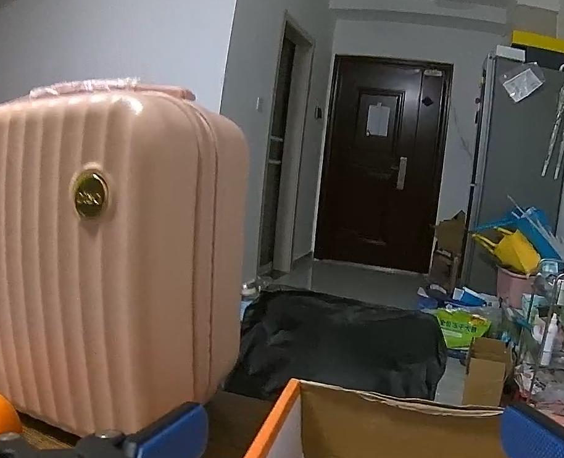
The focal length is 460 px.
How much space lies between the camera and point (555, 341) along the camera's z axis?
1.575 metres

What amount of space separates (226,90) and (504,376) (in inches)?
82.50

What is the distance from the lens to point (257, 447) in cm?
19.8

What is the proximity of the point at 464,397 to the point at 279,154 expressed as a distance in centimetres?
263.9

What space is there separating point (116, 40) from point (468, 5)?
3.115 m

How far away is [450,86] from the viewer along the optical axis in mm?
4193

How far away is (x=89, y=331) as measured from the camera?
0.849 ft

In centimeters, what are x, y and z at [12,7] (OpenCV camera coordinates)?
(-231.6, -191.0, 306.2)

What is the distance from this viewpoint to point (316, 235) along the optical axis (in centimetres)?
481.3

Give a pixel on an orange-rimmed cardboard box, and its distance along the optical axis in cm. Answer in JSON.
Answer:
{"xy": [401, 424], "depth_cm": 26.2}

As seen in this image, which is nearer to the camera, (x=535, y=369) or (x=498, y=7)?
(x=535, y=369)

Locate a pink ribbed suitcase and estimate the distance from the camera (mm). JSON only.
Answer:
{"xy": [67, 274], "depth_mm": 259}

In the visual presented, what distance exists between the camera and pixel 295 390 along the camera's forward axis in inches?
10.33

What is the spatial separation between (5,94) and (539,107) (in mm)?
3803

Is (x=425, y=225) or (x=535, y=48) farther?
(x=425, y=225)

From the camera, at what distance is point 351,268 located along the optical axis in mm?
4536

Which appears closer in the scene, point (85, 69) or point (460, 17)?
point (85, 69)

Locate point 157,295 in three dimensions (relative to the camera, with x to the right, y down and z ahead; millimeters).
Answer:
(-72, 36, 257)

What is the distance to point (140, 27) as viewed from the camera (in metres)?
2.662
